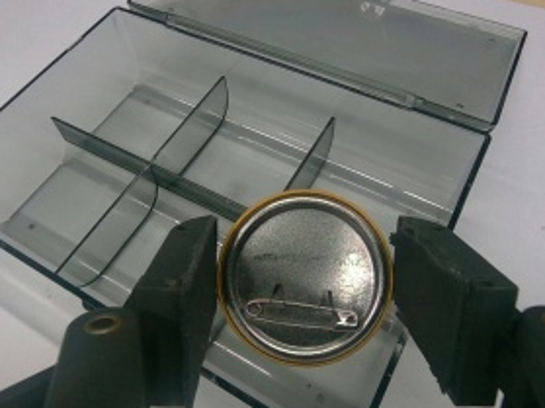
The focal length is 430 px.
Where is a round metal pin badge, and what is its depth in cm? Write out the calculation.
Location: (305, 268)
Endpoints: (304, 190), (304, 364)
Apparent size = 364 − 190 = 174 px
Real size ≈ 3.8 cm
Depth = focal length × real size ÷ apparent size = 430 × 3.8 ÷ 174 = 9.4 cm
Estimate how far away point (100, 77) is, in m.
0.216
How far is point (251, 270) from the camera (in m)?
0.095
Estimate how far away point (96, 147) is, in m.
0.198
